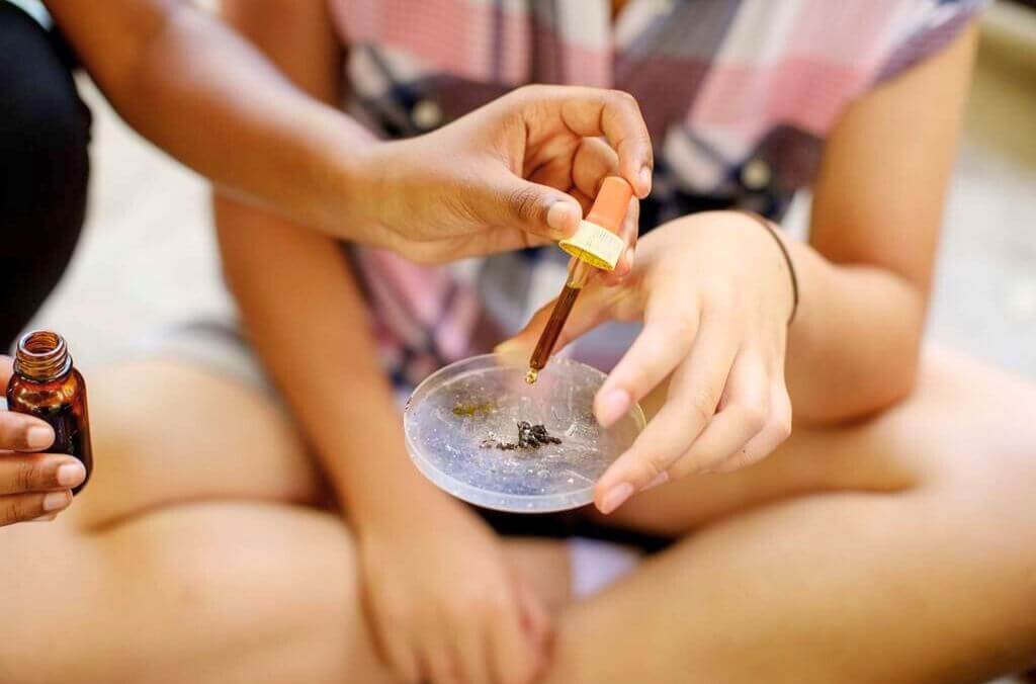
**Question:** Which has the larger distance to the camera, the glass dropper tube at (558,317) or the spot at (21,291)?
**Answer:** The spot at (21,291)

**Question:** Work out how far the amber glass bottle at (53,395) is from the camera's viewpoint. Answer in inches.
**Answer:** 23.2 inches

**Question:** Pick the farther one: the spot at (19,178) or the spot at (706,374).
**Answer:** The spot at (19,178)

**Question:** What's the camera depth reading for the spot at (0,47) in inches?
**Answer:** 27.9 inches

